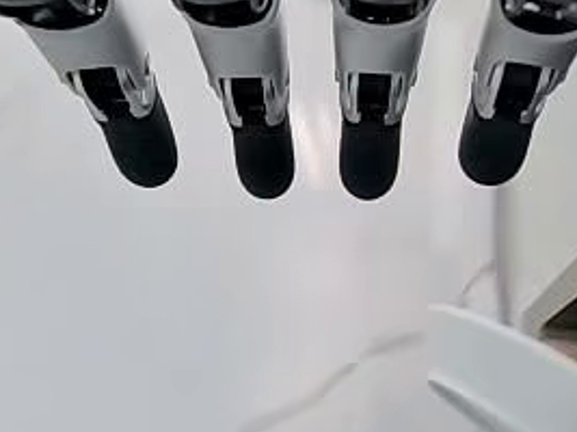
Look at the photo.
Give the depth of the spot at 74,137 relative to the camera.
65.6 centimeters

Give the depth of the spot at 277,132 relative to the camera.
14.7 centimeters

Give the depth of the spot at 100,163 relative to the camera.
65.0 centimeters

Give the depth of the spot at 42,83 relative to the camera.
67.0 centimeters

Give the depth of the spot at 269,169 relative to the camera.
15.3 centimeters

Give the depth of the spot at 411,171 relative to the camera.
63.6 centimeters

